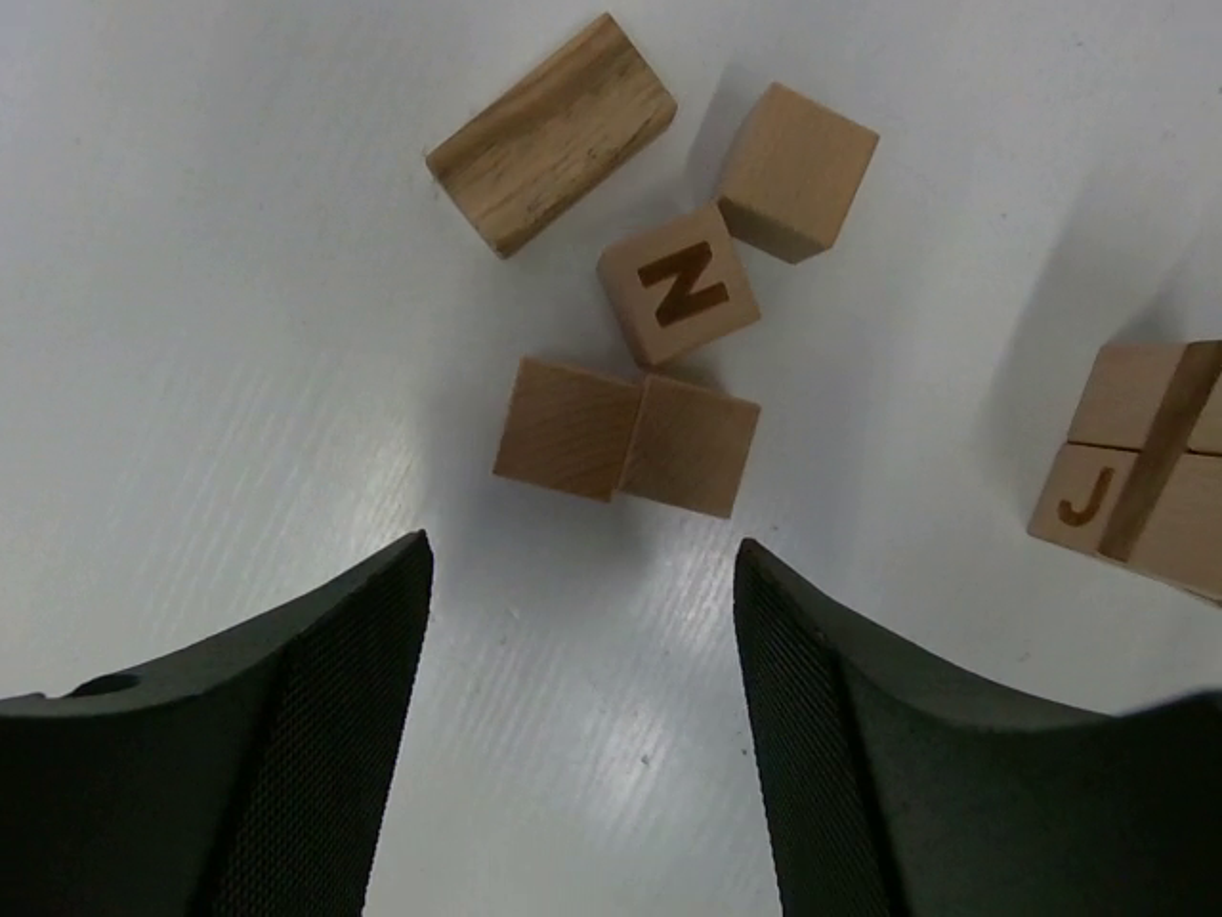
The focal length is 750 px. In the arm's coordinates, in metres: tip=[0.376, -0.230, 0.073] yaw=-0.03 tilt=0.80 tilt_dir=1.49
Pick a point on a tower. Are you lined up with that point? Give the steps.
Tower: pixel (1142, 478)
Spot straight below the gripper: (577, 506)
Offset right in the image ≈ 0.144 m
Offset up in the image ≈ 0.012 m
Image right, in the arm's axes = (cos(yaw), sin(yaw)) = (cos(-0.03), sin(-0.03)) = (1.000, -0.030)
Image up, in the arm's axes = (-sin(yaw), cos(yaw)) = (0.030, 1.000)
Move = offset right · image right + offset up · image up = 0.144 · (1.000, -0.030) + 0.012 · (0.030, 1.000) = (0.144, 0.008) m
Goal = tip + move = (0.376, -0.230) + (0.144, 0.008) = (0.520, -0.222) m
Distance to move = √(0.144² + 0.008²) = 0.144 m
Lined up (within 0.02 m)? 0.144 ≥ 0.02, so no
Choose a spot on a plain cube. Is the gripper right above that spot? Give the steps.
Plain cube: pixel (799, 169)
Spot straight below the gripper: (577, 506)
Offset right in the image ≈ 0.052 m
Offset up in the image ≈ 0.086 m
Image right, in the arm's axes = (cos(yaw), sin(yaw)) = (cos(-0.03), sin(-0.03)) = (1.000, -0.030)
Image up, in the arm's axes = (-sin(yaw), cos(yaw)) = (0.030, 1.000)
Move = offset right · image right + offset up · image up = 0.052 · (1.000, -0.030) + 0.086 · (0.030, 1.000) = (0.055, 0.084) m
Goal = tip + move = (0.376, -0.230) + (0.055, 0.084) = (0.431, -0.146) m
Distance to move = √(0.055² + 0.084²) = 0.100 m
Lined up (within 0.02 m)? 0.100 ≥ 0.02, so no
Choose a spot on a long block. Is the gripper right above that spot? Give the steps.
Long block: pixel (550, 134)
Spot straight below the gripper: (577, 506)
Offset right in the image ≈ -0.008 m
Offset up in the image ≈ 0.097 m
Image right, in the arm's axes = (cos(yaw), sin(yaw)) = (cos(-0.03), sin(-0.03)) = (1.000, -0.030)
Image up, in the arm's axes = (-sin(yaw), cos(yaw)) = (0.030, 1.000)
Move = offset right · image right + offset up · image up = -0.008 · (1.000, -0.030) + 0.097 · (0.030, 1.000) = (-0.005, 0.097) m
Goal = tip + move = (0.376, -0.230) + (-0.005, 0.097) = (0.371, -0.133) m
Distance to move = √((-0.005)² + 0.097²) = 0.097 m
Lined up (within 0.02 m)? 0.097 ≥ 0.02, so no
